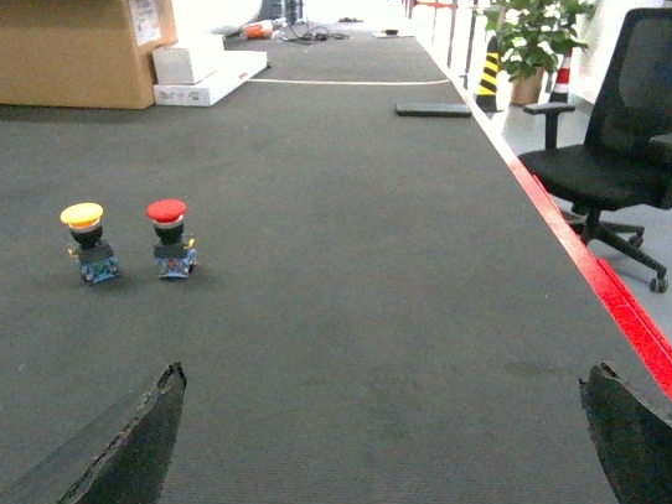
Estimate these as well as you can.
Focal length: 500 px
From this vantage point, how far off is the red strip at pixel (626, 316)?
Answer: 490 mm.
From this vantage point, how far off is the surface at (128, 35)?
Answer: 1077 mm.
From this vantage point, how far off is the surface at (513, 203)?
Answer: 734 mm.
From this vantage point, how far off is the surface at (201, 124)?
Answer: 1058 mm.
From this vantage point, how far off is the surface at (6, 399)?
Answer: 380 mm.
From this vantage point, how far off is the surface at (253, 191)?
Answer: 757 mm.
